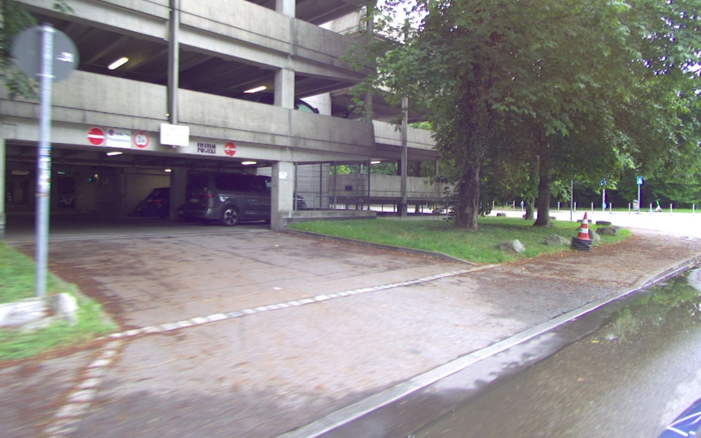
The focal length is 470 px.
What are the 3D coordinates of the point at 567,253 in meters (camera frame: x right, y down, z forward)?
(5.39, 0.82, 12.31)

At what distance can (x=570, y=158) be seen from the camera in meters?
17.6

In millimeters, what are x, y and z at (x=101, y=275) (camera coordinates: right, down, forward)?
(-3775, 830, 6795)

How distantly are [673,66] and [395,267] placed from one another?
32.6 feet

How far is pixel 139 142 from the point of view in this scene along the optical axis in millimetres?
11239

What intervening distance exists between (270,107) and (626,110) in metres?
13.1

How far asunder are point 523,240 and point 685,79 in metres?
5.84

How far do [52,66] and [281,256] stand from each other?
218 inches

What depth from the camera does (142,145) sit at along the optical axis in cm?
1129

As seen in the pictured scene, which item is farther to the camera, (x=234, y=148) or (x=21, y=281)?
(x=234, y=148)

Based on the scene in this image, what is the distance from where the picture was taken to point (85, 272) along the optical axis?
6908 millimetres

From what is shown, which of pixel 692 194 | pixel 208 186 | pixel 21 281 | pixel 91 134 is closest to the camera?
pixel 21 281

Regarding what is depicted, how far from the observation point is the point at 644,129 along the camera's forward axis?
1567cm

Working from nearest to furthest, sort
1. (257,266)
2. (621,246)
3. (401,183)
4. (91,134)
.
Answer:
1. (257,266)
2. (91,134)
3. (621,246)
4. (401,183)

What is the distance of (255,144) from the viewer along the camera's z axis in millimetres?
13838

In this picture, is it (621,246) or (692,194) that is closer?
(621,246)

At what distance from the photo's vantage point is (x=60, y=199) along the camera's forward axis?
30.5 metres

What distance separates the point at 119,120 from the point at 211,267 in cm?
520

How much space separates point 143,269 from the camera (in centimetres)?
742

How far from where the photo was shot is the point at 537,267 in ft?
32.8

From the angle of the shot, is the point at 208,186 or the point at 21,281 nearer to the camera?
the point at 21,281

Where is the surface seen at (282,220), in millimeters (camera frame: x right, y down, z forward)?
(-2160, 33, 14515)

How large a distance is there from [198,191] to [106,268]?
902 centimetres
